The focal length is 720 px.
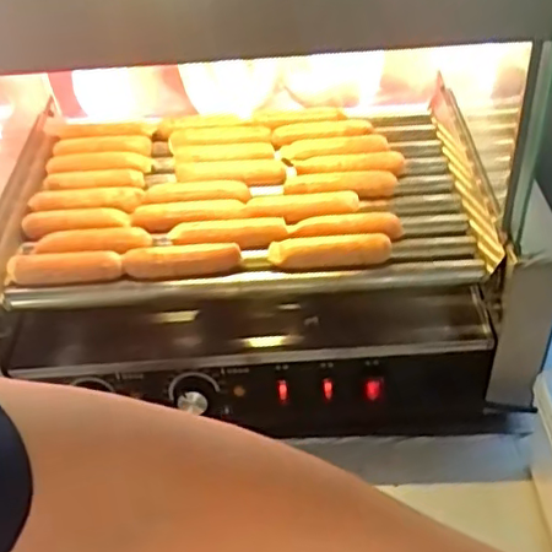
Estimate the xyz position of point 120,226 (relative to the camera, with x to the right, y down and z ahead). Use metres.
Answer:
(-0.158, -0.050, 0.741)

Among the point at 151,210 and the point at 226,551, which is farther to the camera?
the point at 151,210

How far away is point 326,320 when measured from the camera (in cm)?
75.8

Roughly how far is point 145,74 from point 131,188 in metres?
0.210

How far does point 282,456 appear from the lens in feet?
0.988

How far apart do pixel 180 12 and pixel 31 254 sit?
1.069ft

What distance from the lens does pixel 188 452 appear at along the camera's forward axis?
0.290 m

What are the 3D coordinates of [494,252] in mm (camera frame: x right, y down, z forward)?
(206, -22, 686)

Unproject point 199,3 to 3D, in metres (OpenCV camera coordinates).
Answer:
(-0.048, -0.171, 0.475)

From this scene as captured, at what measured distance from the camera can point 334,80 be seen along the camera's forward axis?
3.250ft

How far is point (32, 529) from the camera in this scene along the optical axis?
258 mm

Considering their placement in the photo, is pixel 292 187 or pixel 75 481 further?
pixel 292 187

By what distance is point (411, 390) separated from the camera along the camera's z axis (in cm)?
73.2

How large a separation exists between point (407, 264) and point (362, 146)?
8.07 inches

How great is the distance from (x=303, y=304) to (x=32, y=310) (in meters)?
0.270

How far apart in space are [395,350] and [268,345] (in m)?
0.128

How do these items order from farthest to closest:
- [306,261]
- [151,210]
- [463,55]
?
[463,55] → [151,210] → [306,261]

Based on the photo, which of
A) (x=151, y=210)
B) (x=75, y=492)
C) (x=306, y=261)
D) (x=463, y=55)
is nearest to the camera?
(x=75, y=492)

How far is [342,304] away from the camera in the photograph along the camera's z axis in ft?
2.469

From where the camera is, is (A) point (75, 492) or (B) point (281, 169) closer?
(A) point (75, 492)

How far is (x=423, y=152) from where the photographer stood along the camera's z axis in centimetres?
85.7

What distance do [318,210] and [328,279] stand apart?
0.274ft

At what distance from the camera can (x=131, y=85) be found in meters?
0.963
